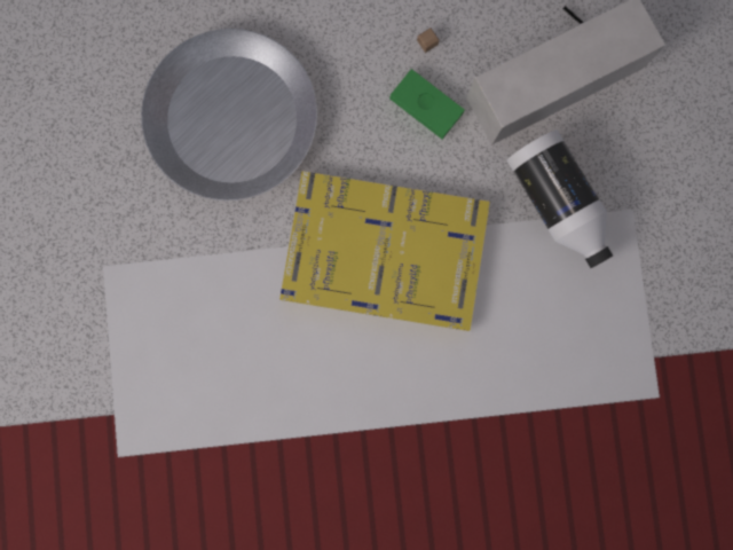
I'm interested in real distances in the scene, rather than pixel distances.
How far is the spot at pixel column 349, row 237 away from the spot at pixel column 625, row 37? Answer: 15 in.
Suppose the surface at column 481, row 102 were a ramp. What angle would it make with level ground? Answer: 89°.
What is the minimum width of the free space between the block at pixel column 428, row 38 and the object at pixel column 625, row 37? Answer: 3 in.
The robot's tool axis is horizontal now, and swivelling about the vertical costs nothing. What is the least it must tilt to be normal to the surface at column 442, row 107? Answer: 90°.
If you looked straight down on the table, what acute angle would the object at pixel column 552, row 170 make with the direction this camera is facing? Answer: 30°.
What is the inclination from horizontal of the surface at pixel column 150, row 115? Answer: 42°.
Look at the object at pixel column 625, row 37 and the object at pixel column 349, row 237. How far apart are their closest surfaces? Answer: 3 in.
